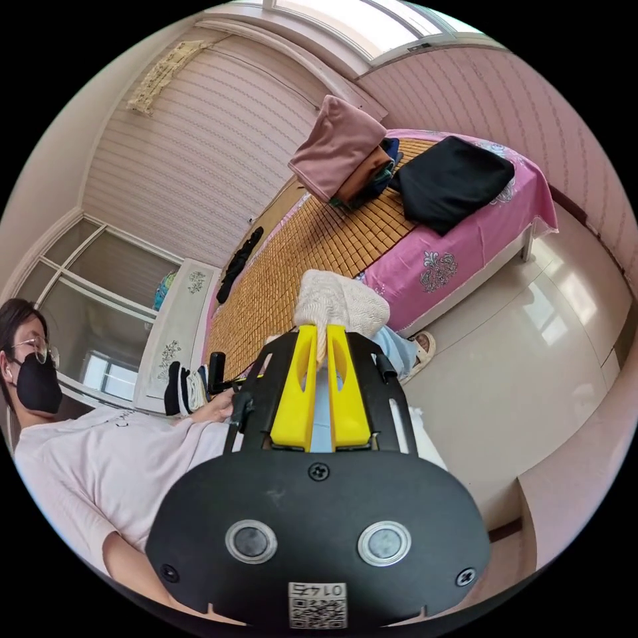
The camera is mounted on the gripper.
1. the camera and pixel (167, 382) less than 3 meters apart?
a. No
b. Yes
b
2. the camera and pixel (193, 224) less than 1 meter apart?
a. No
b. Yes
a
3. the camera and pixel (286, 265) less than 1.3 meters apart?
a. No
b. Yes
b
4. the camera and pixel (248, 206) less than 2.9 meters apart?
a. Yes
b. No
a
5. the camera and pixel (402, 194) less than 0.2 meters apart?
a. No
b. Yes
a
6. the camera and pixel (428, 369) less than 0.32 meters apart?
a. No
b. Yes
a
